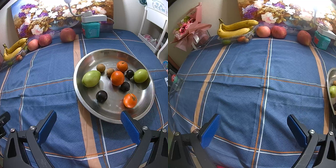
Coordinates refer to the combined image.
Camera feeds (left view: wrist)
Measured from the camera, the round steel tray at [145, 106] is 0.15 m away.
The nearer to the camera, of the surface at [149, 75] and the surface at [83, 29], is the surface at [149, 75].
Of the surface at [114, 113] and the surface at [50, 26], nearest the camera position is the surface at [114, 113].
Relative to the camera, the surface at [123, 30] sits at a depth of 0.42 m.
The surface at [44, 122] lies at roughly 0.07 m from the camera.
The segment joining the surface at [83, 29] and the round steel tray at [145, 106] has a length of 0.40 m.
